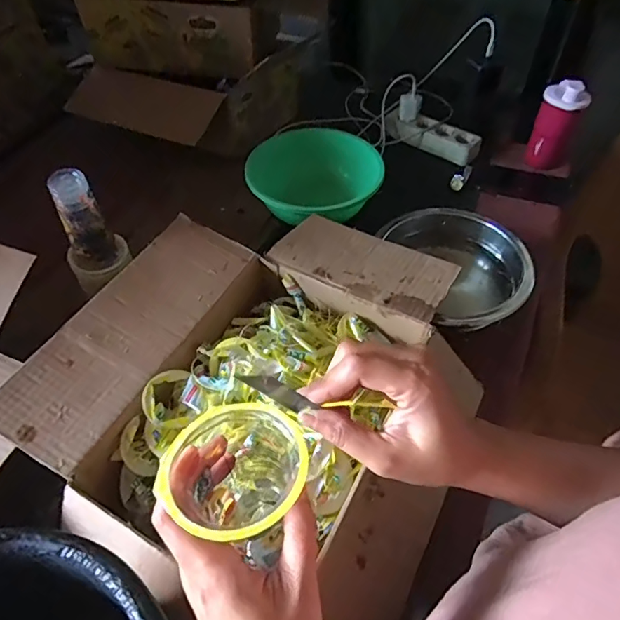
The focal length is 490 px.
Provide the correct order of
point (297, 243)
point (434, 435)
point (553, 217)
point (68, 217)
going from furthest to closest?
point (553, 217)
point (297, 243)
point (68, 217)
point (434, 435)

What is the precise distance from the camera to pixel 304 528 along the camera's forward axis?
0.236 meters

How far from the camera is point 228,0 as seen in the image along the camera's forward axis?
2.589ft

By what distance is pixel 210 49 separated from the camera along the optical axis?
89.7 centimetres

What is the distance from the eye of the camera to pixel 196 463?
0.258 m

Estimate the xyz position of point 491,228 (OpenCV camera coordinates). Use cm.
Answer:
(27.0, -12.1, 72.6)

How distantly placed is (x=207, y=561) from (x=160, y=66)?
3.228 ft

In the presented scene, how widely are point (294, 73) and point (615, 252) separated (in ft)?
2.839

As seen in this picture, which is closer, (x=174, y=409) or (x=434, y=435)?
(x=434, y=435)

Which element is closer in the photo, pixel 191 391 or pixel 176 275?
pixel 191 391

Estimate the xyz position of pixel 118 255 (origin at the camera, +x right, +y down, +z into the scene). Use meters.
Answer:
(-0.248, -0.070, 0.628)

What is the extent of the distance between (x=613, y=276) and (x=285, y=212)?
2.927ft

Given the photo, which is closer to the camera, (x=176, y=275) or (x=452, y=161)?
(x=176, y=275)

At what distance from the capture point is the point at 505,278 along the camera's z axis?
729mm

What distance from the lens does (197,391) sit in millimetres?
522

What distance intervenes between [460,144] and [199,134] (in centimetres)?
48.9

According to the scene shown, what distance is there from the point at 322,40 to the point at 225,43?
309mm

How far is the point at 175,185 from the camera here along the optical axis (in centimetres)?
86.0

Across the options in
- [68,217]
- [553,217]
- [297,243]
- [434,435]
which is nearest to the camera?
[434,435]

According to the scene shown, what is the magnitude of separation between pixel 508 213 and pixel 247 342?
598 millimetres

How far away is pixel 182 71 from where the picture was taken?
0.962 m

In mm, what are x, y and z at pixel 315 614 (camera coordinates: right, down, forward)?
(3, 140, 225)

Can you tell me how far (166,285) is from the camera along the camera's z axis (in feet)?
1.912
